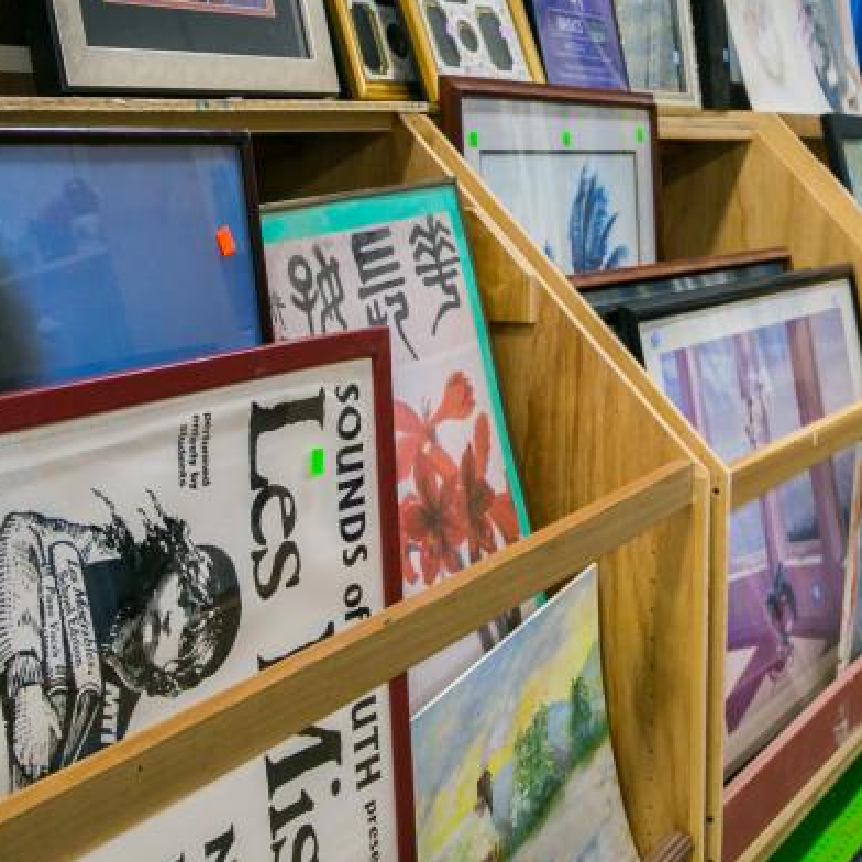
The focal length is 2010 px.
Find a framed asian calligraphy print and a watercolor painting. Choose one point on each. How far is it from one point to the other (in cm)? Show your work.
Framed asian calligraphy print: at (429, 372), depth ≈ 228.8 cm
Watercolor painting: at (515, 816), depth ≈ 217.2 cm
Difference in the image plane ≈ 49.3 cm
Depth difference = 228.8 - 217.2 = 11.6 cm
Distance = sqrt(difference in the image plane^2 + depth difference^2) = sqrt(49.3^2 + 11.6^2) = 50.6 cm
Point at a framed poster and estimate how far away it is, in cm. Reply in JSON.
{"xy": [95, 647], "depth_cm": 167.5}
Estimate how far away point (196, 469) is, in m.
1.741
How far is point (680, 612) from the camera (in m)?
2.267
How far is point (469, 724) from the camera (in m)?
2.088
